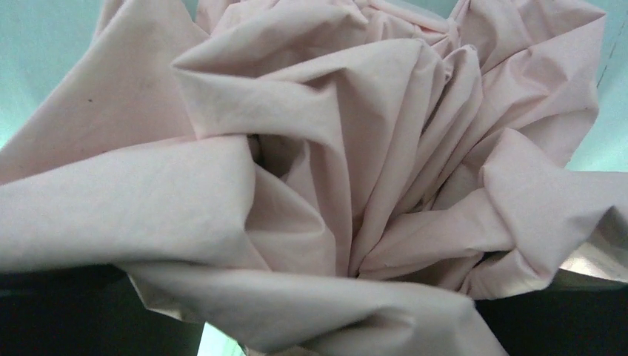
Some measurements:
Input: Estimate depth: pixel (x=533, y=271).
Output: Maybe 6.3 cm.
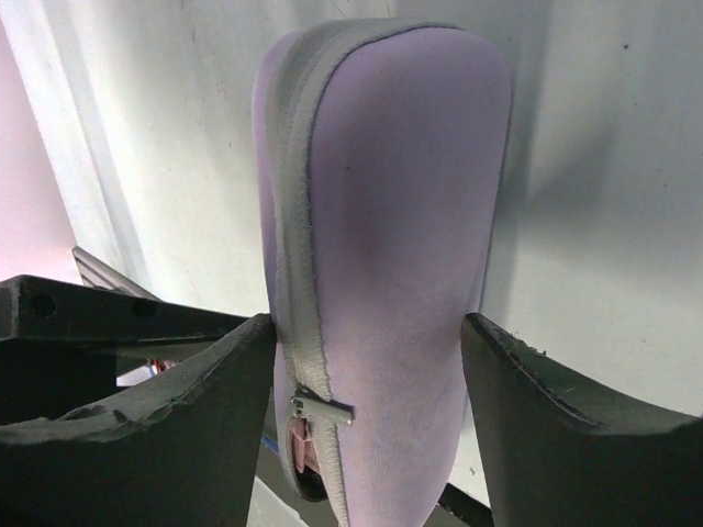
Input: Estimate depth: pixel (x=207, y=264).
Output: Maybe 36.1 cm.
